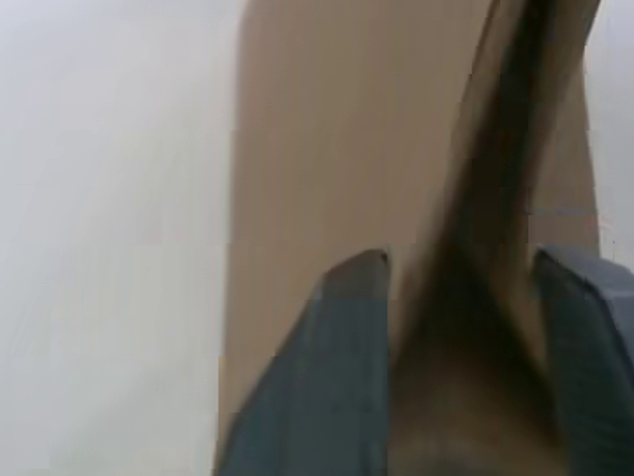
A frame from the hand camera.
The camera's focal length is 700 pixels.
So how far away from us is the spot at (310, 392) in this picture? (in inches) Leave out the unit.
2.5
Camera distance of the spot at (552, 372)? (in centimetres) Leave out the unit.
8.8
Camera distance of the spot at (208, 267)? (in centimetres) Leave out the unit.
19.6
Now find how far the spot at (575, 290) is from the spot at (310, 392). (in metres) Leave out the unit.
0.034
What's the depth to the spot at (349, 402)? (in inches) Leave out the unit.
2.5
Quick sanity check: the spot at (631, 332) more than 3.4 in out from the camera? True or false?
false
